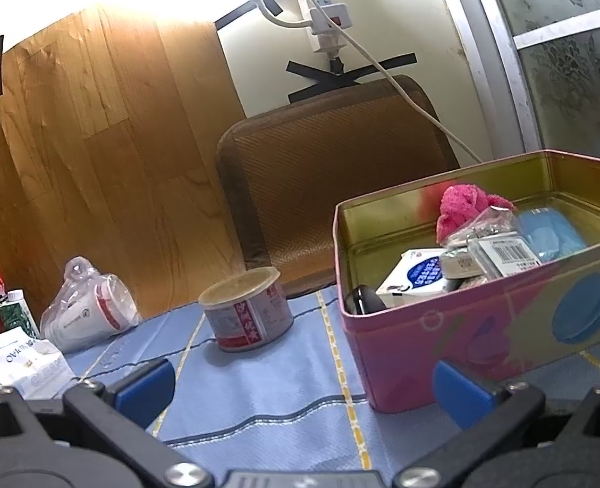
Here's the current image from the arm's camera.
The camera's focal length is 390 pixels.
Quick sanity check: the tin at (x=525, y=320) more than 4 inches out from the camera? Answer in JSON.
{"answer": true}
depth from camera for the point at (x=156, y=88)
Use inches. Answer in JSON.
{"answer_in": 22.4}
Tell me if the point at (x=66, y=323) is beyond 10 inches from the camera. Answer in JSON.
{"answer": true}
Is the point at (x=336, y=216) farther from the camera than the point at (x=120, y=272), or is it the other way around? Answer in JSON.
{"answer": "point at (x=120, y=272)"}
